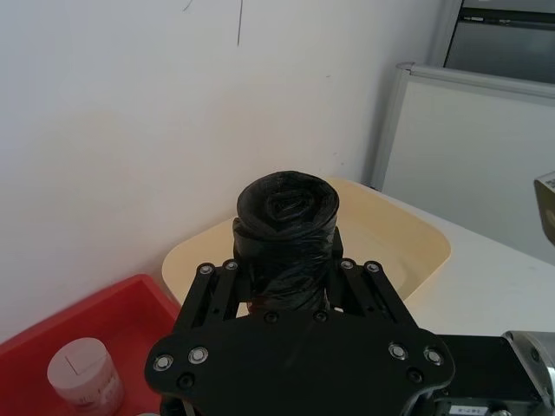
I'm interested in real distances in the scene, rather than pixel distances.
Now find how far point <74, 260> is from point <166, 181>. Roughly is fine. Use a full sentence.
A string stretched from point <166, 181> to point <74, 260> would measure 131 mm.
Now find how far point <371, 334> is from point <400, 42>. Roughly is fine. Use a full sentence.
A string stretched from point <400, 42> to point <371, 334> would measure 764 mm.
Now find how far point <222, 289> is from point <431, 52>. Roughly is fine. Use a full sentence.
A string stretched from point <431, 52> to point <222, 289> would measure 955 mm.
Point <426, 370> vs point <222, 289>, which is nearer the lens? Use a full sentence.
Looking at point <426, 370> and point <222, 289>, the camera sits closer to point <426, 370>.
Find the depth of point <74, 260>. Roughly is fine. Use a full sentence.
The distance between the lens and point <74, 260> is 364 mm.
